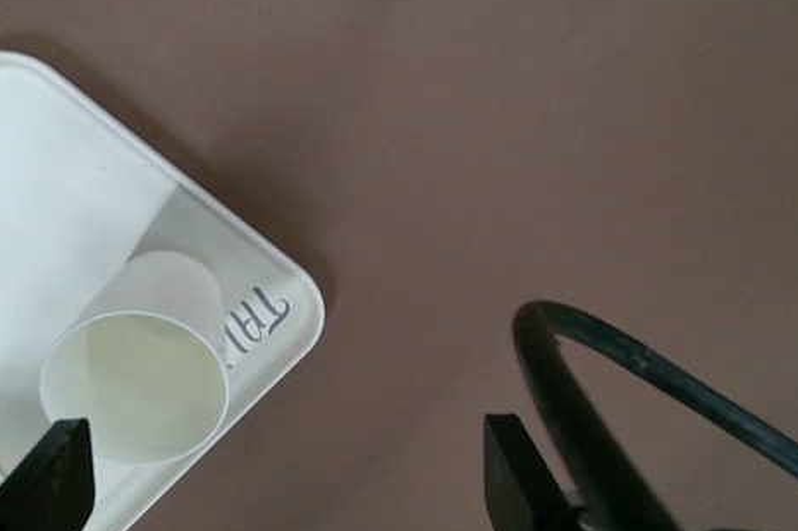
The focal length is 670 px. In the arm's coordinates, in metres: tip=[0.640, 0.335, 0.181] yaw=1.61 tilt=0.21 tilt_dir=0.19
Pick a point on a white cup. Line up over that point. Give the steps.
White cup: pixel (138, 327)
Going straight down, the gripper lands at: (293, 185)
Gap right in the image ≈ -0.076 m
Gap up in the image ≈ -0.059 m
Image right, in the arm's axes = (cos(yaw), sin(yaw)) = (cos(1.61), sin(1.61)) = (-0.039, 0.999)
Image up, in the arm's axes = (-sin(yaw), cos(yaw)) = (-0.999, -0.039)
Move = gap right × image right + gap up × image up = -0.076 × (-0.039, 0.999) + (-0.059) × (-0.999, -0.039) = (0.062, -0.074) m
Goal = tip + move = (0.640, 0.335) + (0.062, -0.074) = (0.702, 0.261) m
Length of the move = √(0.062² + (-0.074)²) = 0.097 m
Already lined up (within 0.02 m)? 0.097 ≥ 0.02, so no
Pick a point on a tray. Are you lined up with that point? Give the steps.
Tray: pixel (14, 196)
Going straight down, the gripper lands at: (293, 185)
Gap right in the image ≈ -0.137 m
Gap up in the image ≈ -0.001 m
Image right, in the arm's axes = (cos(yaw), sin(yaw)) = (cos(1.61), sin(1.61)) = (-0.039, 0.999)
Image up, in the arm's axes = (-sin(yaw), cos(yaw)) = (-0.999, -0.039)
Move = gap right × image right + gap up × image up = -0.137 × (-0.039, 0.999) + (-0.001) × (-0.999, -0.039) = (0.006, -0.137) m
Goal = tip + move = (0.640, 0.335) + (0.006, -0.137) = (0.646, 0.198) m
Length of the move = √(0.006² + (-0.137)²) = 0.137 m
Lined up (within 0.02 m)? 0.137 ≥ 0.02, so no
